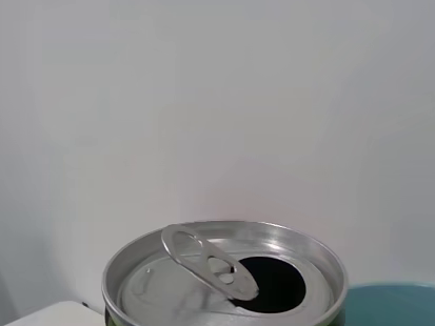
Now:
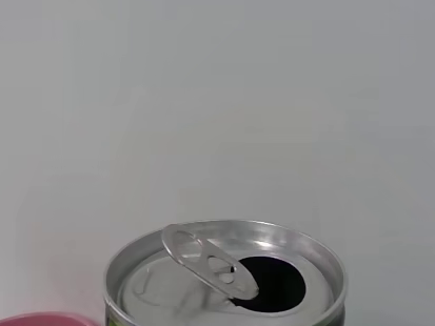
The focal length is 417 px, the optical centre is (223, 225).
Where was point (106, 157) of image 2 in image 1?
[292, 130]
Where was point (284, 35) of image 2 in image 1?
[428, 49]
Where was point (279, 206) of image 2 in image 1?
[415, 155]
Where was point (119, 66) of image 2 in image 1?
[312, 71]
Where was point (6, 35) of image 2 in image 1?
[231, 53]
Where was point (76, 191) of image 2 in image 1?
[263, 155]
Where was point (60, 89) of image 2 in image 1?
[265, 87]
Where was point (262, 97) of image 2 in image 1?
[410, 86]
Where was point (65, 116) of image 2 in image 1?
[266, 104]
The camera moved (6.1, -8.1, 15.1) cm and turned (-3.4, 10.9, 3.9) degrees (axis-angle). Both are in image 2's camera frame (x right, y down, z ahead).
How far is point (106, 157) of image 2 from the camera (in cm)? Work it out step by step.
In image 1: (292, 130)
Lens distortion: small
With the camera's turn undone = (292, 130) rotated by (3.4, -10.9, -3.9) degrees = (205, 103)
Shift in x = 205 - 106 = 99 px
Pixels from centre = 205 - 223 = -18 px
Depth = (focal length * move right - pixels from centre * move ahead) / shift = (417 * 6.1 - (-18) * 15.1) / 99 = (2543.7 - (-271.8)) / 99 = 2815.5 / 99 = 28.4 cm
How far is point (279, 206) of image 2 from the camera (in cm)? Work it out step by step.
In image 1: (415, 155)
Lens distortion: small
With the camera's turn undone = (415, 155) rotated by (3.4, -10.9, -3.9) degrees = (322, 125)
Shift in y = 125 - 206 = -81 px
Pixels from centre = 125 - 225 = -100 px
Depth = (focal length * move down - pixels from centre * move ahead) / shift = (417 * (-8.1) - (-100) * 15.1) / (-81) = (-3377.7 - (-1510)) / (-81) = -1867.7 / (-81) = 23.1 cm
